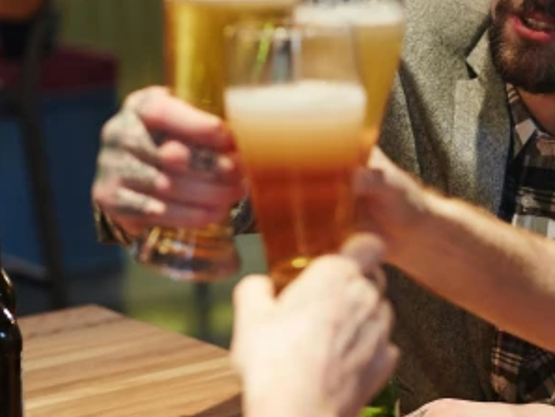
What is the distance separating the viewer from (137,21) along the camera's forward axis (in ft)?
21.8

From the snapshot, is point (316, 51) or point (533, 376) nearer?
point (316, 51)

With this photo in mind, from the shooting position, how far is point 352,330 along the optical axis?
1.07m

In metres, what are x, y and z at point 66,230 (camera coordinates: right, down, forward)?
(-0.73, 0.08, 5.73)

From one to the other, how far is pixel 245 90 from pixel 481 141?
1.03 m

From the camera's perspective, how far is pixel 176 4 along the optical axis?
1.30 metres

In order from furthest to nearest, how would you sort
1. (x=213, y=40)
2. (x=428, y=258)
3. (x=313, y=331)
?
(x=428, y=258)
(x=213, y=40)
(x=313, y=331)

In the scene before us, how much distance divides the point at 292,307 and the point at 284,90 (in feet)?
0.58

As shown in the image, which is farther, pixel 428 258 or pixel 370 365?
pixel 428 258

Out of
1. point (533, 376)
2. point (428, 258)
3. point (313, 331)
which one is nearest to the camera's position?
point (313, 331)

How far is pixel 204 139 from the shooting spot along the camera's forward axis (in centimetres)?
133

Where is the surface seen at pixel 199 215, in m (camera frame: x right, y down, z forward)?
(-0.06, 0.01, 1.37)

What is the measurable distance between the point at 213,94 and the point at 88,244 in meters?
4.49

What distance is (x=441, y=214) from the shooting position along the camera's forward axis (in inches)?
59.7

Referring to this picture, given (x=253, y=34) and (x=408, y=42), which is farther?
(x=408, y=42)

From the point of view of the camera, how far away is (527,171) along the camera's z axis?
86.9 inches

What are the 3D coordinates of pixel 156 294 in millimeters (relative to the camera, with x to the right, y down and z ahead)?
(-394, 282, 5367)

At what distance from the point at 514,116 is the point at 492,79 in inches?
2.7

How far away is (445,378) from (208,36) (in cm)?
96

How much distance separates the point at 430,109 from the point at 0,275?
779mm

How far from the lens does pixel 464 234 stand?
1.54 m

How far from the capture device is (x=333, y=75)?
1.16 meters

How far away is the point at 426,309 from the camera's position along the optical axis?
2.12 metres
